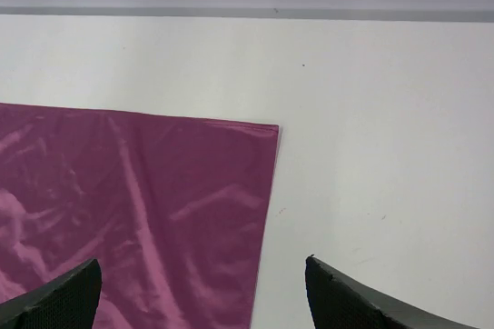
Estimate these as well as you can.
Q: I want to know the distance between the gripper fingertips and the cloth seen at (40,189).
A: about 377 millimeters
